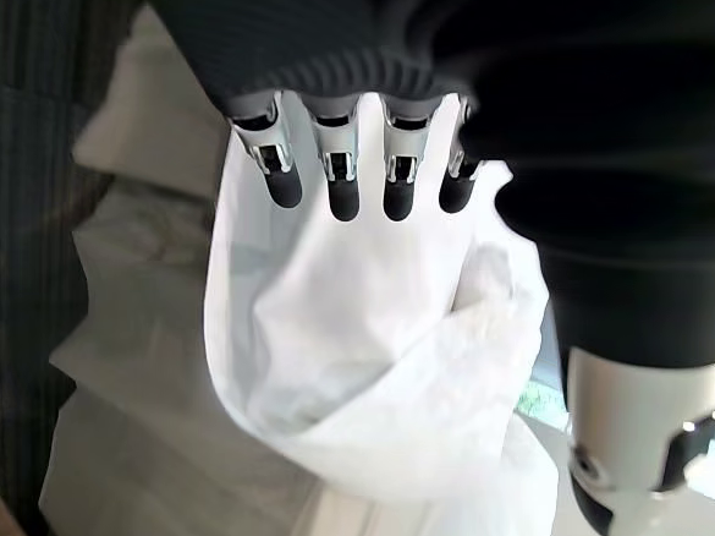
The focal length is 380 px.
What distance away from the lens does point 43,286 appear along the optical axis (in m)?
0.618

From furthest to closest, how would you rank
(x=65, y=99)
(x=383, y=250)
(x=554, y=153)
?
1. (x=65, y=99)
2. (x=383, y=250)
3. (x=554, y=153)

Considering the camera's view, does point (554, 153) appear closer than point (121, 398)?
Yes

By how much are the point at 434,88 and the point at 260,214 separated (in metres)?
0.213

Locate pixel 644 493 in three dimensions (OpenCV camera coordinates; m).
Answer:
(0.054, 0.042, 0.068)

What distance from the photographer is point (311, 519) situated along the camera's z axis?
0.349m

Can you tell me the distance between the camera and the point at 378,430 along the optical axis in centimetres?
26.7

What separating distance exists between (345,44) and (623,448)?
8.5 cm

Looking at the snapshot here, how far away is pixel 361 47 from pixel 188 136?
1.066 feet

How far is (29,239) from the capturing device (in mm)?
589

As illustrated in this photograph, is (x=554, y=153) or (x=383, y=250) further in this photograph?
(x=383, y=250)

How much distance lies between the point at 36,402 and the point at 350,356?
66.5 centimetres

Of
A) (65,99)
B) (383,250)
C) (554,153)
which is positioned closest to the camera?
(554,153)

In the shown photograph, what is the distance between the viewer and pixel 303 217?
0.842ft

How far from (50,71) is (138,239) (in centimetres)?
34.8

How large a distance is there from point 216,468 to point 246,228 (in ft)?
0.877

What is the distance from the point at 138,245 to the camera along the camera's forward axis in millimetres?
396

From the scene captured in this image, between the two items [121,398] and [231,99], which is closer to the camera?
[231,99]

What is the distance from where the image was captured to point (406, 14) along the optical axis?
0.057 meters

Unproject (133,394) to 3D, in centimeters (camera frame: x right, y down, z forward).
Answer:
(-24.8, 14.1, 43.1)

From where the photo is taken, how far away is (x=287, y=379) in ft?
0.834

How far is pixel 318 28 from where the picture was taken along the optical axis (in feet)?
0.211

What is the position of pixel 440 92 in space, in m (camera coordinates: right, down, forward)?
(0.016, -0.034, 0.076)
